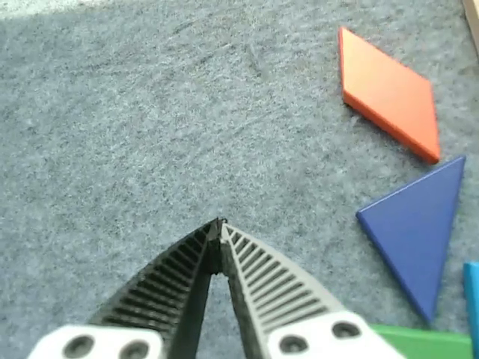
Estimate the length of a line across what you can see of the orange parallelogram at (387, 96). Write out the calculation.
Actual size ≈ 2.6 cm
Opposite edges: (371, 120), (408, 68)
Size in pixels = √((408 − 371)² + (120 − 68)²) = 64 px
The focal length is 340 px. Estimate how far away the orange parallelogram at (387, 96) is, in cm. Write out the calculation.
Depth = focal length × actual size / size in pixels = 340 × 2.6 / 64 = 13.8 cm
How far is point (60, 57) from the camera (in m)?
0.208
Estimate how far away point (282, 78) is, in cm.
16.8
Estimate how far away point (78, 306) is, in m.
0.166
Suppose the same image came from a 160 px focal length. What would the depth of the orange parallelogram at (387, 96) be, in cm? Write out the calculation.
Depth = focal length × actual size / size in pixels = 160 × 2.6 / 64 = 6.5 cm
